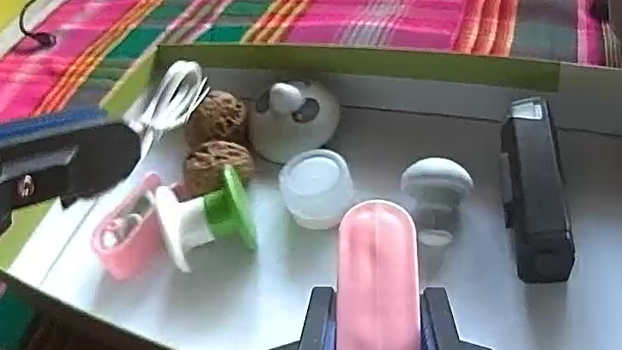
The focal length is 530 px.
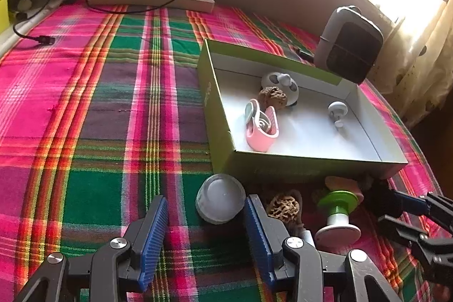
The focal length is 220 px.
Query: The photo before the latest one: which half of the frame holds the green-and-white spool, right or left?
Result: left
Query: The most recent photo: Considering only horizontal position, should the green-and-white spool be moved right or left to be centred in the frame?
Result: left
